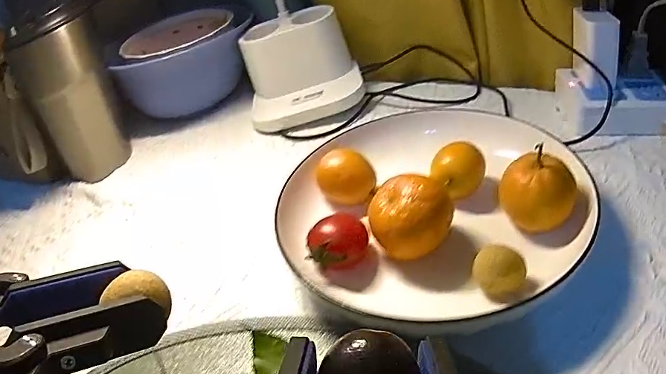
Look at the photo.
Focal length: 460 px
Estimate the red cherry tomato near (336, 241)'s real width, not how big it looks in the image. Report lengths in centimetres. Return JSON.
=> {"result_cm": 3.1}
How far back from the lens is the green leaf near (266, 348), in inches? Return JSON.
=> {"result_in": 8.1}
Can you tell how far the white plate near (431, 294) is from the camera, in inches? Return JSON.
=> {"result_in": 8.8}
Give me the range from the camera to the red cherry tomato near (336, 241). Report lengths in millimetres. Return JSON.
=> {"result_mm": 229}
